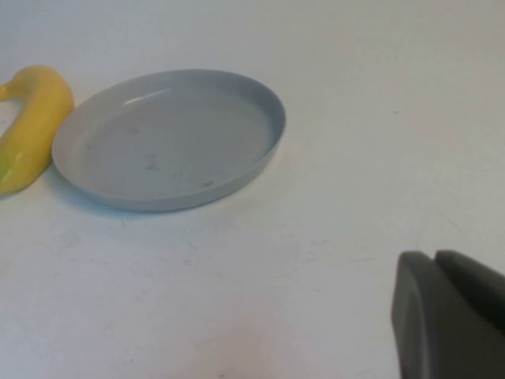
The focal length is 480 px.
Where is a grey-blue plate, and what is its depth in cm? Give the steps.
Position in the image: (170, 142)
Edges: (53, 158), (285, 125)
Size in the image = √((285 − 53)² + (158 − 125)²) = 234 px
Actual size ≈ 19.0 cm
Distance = focal length × actual size / size in the image = 480 × 19.0 / 234 = 39.0 cm
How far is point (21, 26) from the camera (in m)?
0.67
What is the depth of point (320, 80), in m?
0.48
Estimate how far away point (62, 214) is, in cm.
36.2
